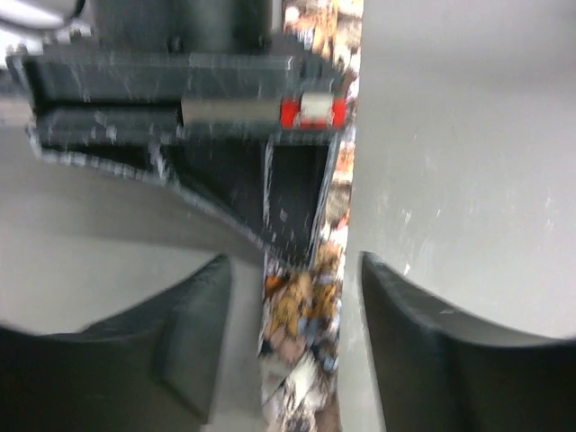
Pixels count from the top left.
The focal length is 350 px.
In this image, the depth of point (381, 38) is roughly 22 centimetres.
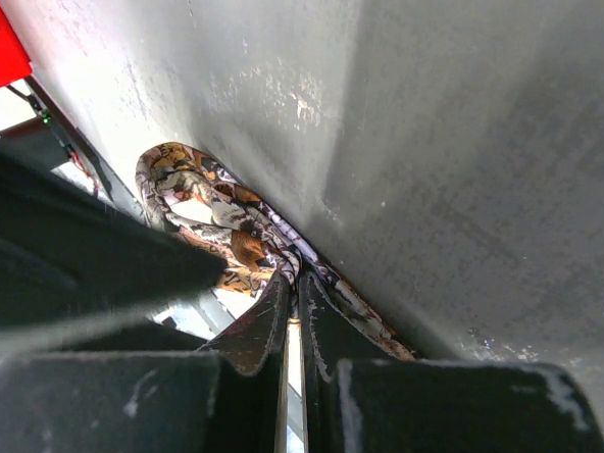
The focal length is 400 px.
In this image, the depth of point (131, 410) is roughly 3 centimetres.
